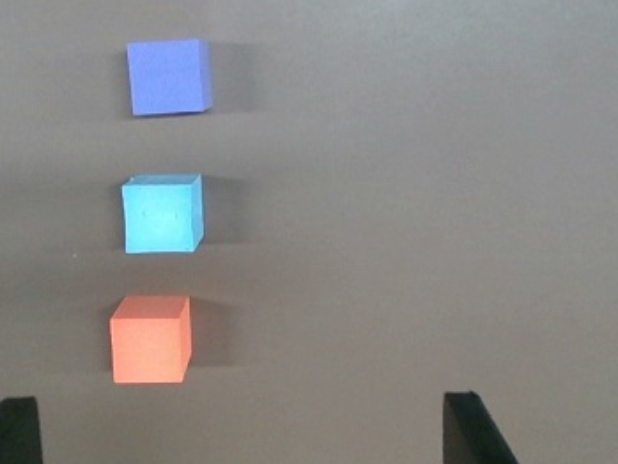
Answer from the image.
Q: From where this photo was taken, how far away is the orange cube @ [151, 330]?
A) 1.25 metres
B) 0.61 metres
A: B
Q: need width of the orange cube @ [151, 330]
A) 0.07 metres
B) 0.03 metres
C) 0.05 metres
D) 0.11 metres
A: A
